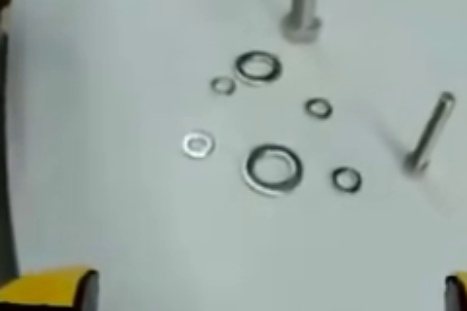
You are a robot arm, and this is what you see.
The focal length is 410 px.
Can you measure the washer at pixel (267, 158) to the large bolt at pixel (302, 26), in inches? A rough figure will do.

~5 in.

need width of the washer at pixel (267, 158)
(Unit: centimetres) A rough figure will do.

~3 cm.

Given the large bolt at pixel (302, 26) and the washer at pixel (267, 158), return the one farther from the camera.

The large bolt.

